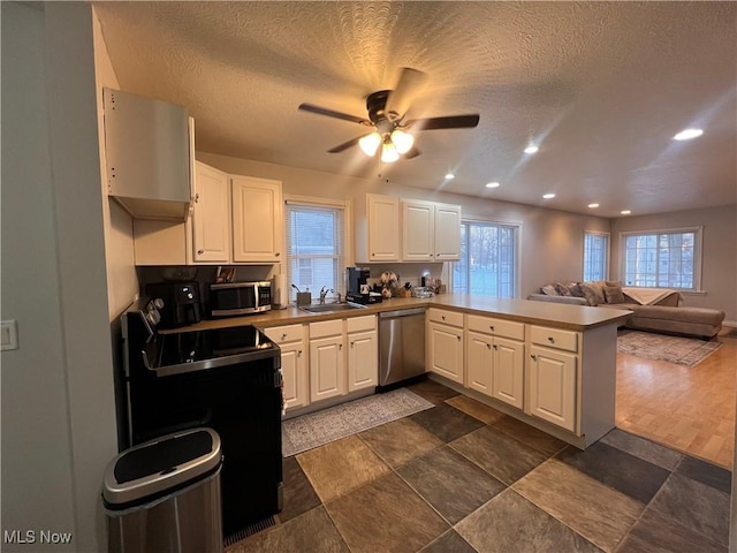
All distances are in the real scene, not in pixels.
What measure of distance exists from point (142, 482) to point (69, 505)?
21.8 inches

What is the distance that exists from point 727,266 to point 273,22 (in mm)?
9113

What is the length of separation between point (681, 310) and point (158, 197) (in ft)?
24.8

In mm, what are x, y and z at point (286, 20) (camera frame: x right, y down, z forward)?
(-361, -1125, 1343)

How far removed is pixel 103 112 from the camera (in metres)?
1.30

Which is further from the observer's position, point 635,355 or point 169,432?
point 635,355

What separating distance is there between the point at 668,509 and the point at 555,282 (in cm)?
521

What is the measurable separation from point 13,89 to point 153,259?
1157mm

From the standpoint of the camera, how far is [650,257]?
7262 millimetres

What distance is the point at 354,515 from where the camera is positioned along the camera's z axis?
1.68m

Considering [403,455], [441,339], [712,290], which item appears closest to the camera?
[403,455]

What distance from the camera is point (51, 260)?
1.25 metres

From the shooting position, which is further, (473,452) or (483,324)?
(483,324)

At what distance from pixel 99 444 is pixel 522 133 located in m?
3.31

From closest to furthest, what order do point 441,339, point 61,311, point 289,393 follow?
1. point 61,311
2. point 289,393
3. point 441,339

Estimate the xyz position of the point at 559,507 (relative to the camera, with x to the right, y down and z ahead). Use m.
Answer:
(1.06, 1.28, 1.70)

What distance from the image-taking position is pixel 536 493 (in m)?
1.81

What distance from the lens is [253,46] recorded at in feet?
4.95

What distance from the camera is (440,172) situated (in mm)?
3660

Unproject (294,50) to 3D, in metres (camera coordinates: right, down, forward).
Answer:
(-0.37, -1.13, 1.53)

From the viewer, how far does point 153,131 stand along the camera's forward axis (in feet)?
4.78

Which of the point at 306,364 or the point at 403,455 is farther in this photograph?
the point at 306,364

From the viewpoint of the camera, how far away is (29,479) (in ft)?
4.13
